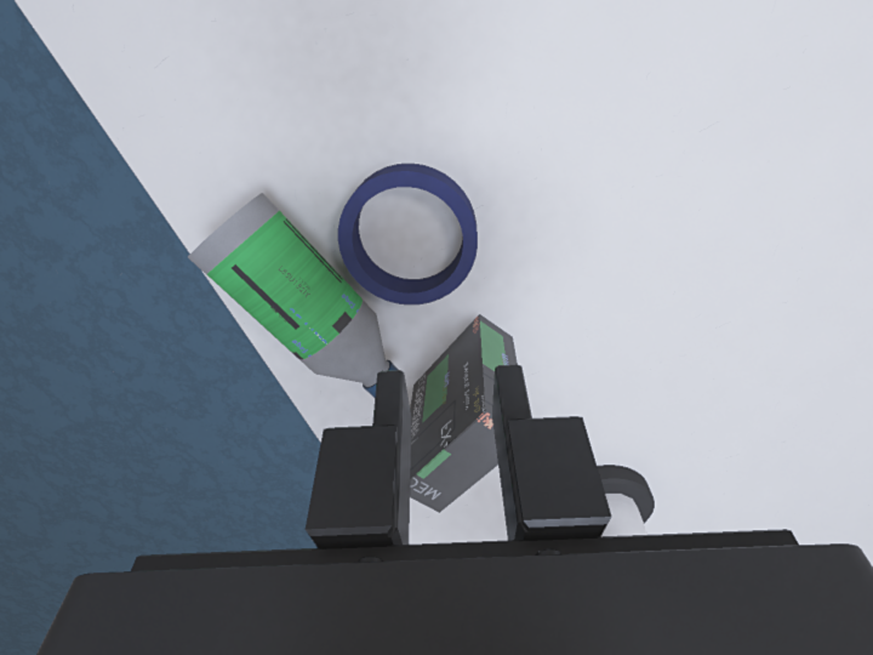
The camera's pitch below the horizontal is 58°.
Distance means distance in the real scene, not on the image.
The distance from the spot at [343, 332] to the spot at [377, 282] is 0.045 metres.
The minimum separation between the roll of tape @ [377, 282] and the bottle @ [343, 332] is 0.007 metres.
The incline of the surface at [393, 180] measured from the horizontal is 1°.
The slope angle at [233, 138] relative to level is 0°.
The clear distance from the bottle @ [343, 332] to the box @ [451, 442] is 0.024 metres.
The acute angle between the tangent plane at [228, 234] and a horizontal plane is 27°.
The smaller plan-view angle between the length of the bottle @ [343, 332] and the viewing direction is 42°.
